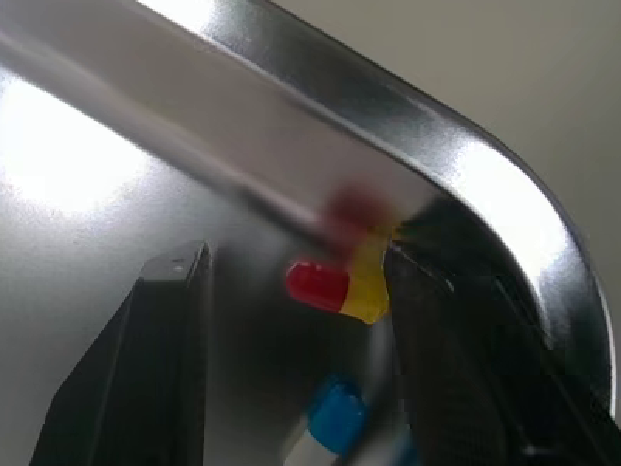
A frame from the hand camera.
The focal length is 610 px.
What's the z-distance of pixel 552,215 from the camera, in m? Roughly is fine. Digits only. 0.09
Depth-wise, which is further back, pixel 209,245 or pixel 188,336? pixel 209,245
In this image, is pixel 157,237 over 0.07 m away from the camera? yes
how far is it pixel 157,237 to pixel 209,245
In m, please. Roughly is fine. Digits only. 0.01
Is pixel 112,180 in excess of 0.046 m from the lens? yes
